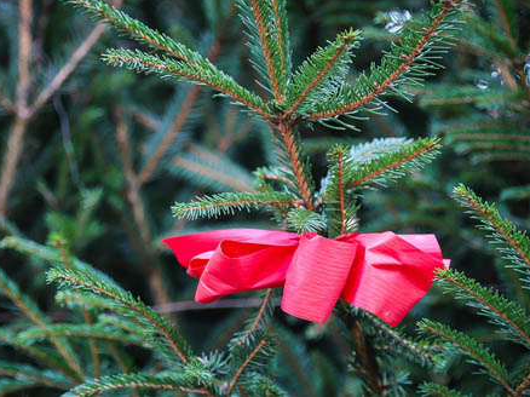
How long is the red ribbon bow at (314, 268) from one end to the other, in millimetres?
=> That's around 175 millimetres.
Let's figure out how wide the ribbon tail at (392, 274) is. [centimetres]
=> Just about 5.7 centimetres.
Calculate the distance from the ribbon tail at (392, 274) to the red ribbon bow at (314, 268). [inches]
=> approx 2.0 inches
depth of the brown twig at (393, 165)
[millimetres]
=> Looks like 451 millimetres.
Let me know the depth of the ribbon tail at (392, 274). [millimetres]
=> Roughly 436 millimetres from the viewpoint.
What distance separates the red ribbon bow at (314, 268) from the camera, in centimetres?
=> Maybe 43.7 centimetres.
